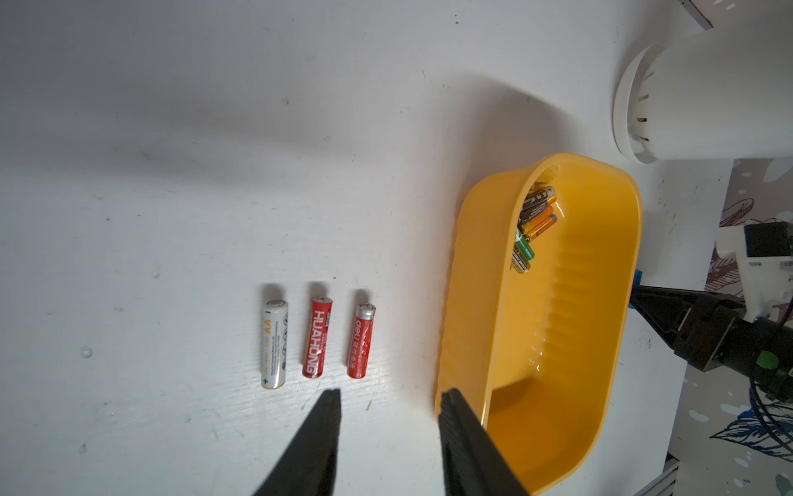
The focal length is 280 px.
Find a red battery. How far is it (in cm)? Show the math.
Pixel: (364, 312)
Opposite edges: (355, 378), (367, 303)
Apparent span = √((367 − 355)² + (378 − 303)²) = 76 px
True span ≈ 5.0 cm
Distance = focal length × true span ÷ apparent span = 280 × 5.0 ÷ 76 = 18.4 cm
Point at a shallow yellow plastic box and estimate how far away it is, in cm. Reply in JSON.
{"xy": [533, 327], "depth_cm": 28.6}
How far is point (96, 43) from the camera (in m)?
0.122
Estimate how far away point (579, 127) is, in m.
0.282
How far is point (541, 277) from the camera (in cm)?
28.1
